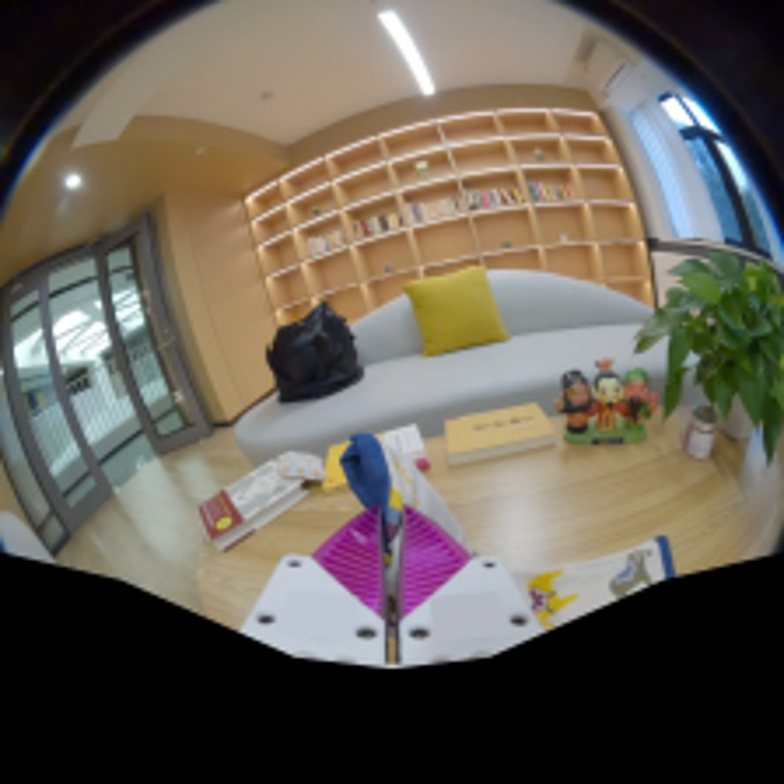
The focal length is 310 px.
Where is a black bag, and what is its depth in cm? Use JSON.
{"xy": [313, 358], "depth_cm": 114.2}
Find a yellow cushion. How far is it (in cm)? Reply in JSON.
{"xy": [456, 313], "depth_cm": 133.9}
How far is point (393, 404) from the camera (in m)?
0.988
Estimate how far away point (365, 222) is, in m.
2.615
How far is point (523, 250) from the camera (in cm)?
238.4
